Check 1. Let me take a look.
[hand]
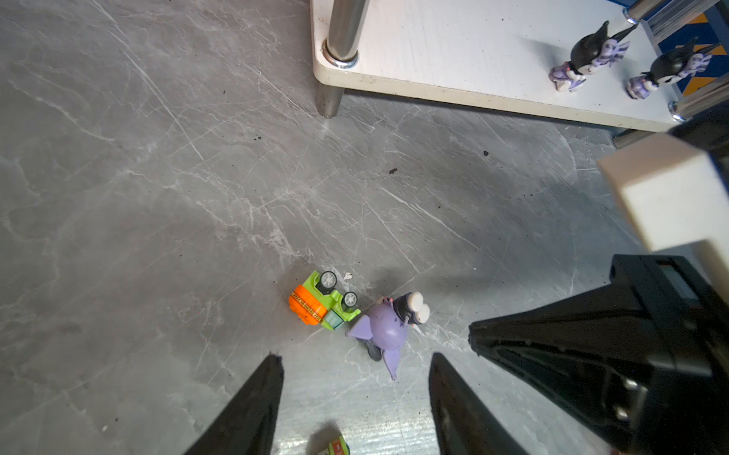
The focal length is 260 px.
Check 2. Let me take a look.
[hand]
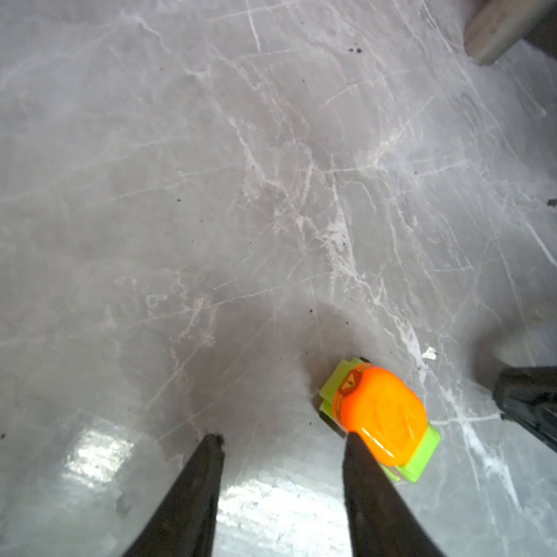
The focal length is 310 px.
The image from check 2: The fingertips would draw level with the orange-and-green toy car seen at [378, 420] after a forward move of 0.4 inches.
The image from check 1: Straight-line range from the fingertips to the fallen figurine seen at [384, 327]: 4.1 inches.
